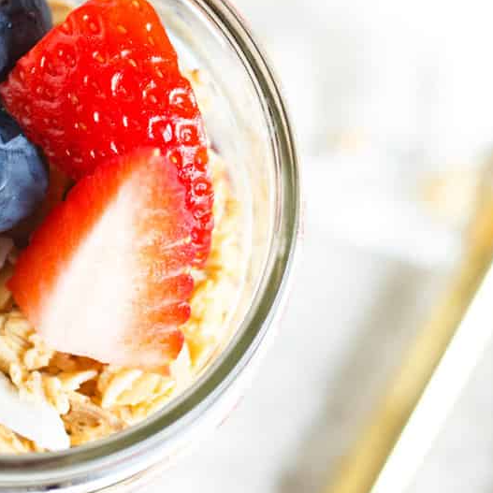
Question: Judging from the image, how far is the shredded coconut flake seen at x=15, y=412 from the red berry piece seen at x=114, y=96?
A) 0.9 cm
B) 6.2 cm
C) 3.3 cm
D) 1.8 cm
Answer: C

Question: camera to the red berry piece seen at x=114, y=96 distance pls
A) 26.0 cm
B) 12.4 cm
Answer: A

